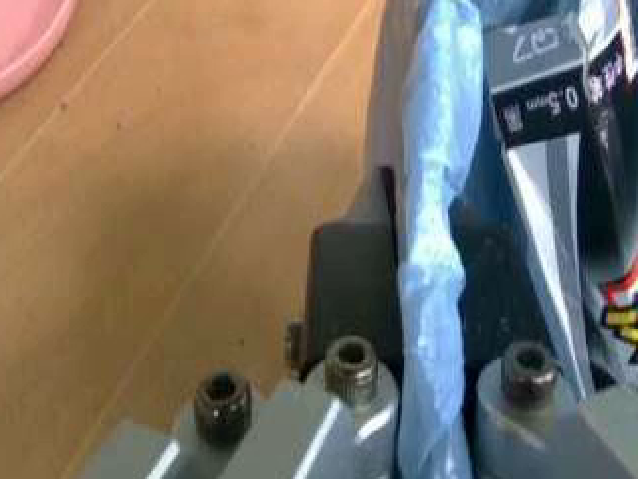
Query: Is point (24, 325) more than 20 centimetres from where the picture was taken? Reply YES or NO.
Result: YES
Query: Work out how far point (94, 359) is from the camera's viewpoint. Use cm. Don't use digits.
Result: forty-three centimetres
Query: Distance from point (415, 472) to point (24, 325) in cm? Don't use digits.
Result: forty centimetres
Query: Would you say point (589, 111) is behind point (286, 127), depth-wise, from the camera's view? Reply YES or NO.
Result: NO
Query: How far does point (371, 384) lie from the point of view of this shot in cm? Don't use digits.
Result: nine centimetres
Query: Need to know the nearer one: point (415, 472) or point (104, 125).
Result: point (415, 472)
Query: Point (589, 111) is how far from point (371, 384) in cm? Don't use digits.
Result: nine centimetres
